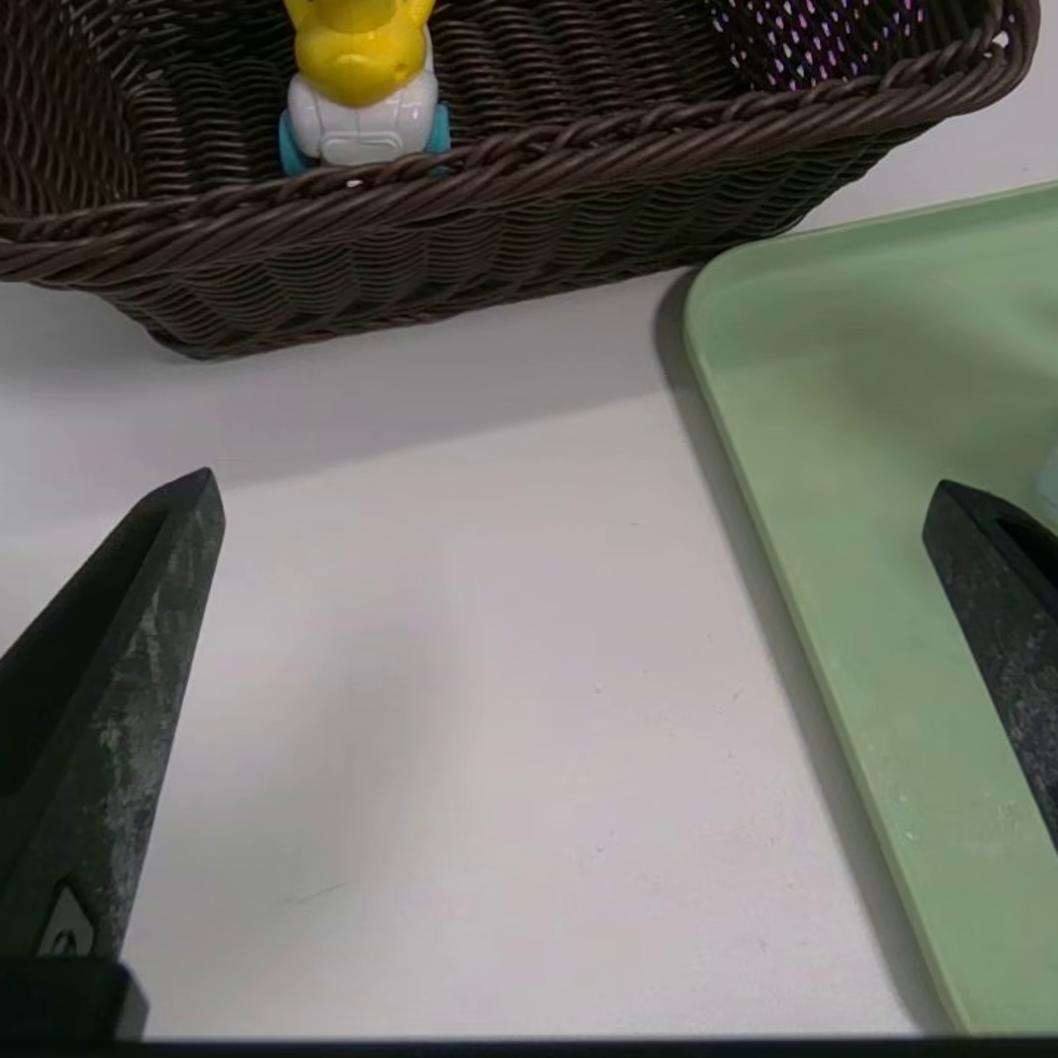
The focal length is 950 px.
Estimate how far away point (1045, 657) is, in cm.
9.5
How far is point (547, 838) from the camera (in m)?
0.259
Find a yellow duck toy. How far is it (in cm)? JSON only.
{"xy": [365, 115], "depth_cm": 30.4}
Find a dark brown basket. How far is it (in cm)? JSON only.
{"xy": [666, 119], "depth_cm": 23.7}
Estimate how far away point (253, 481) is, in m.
0.306
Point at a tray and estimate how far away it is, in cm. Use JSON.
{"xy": [907, 335], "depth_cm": 32.3}
